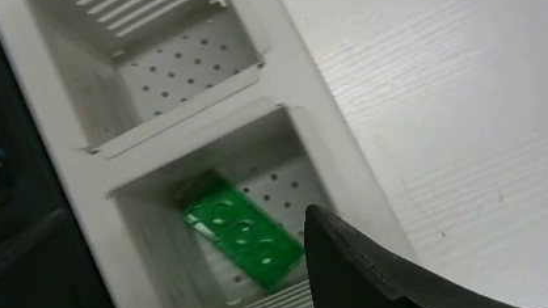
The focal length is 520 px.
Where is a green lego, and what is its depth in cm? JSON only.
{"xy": [243, 228], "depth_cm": 28.4}
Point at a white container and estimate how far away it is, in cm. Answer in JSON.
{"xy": [179, 142], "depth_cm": 19.4}
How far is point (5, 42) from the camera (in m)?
0.212
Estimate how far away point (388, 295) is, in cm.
8.3
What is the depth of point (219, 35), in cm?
30.4
